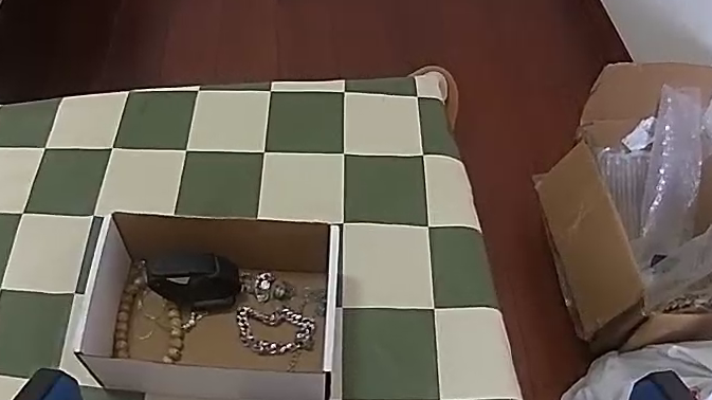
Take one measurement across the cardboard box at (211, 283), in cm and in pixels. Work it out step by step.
Actual size ≈ 13.4 cm
Endpoints: (204, 398), (216, 219)
Apparent size = sqrt((216 - 204)^2 + (398 - 219)^2) = 179 px
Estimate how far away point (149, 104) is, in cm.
63.8
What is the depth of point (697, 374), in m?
0.745
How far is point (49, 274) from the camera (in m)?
0.517
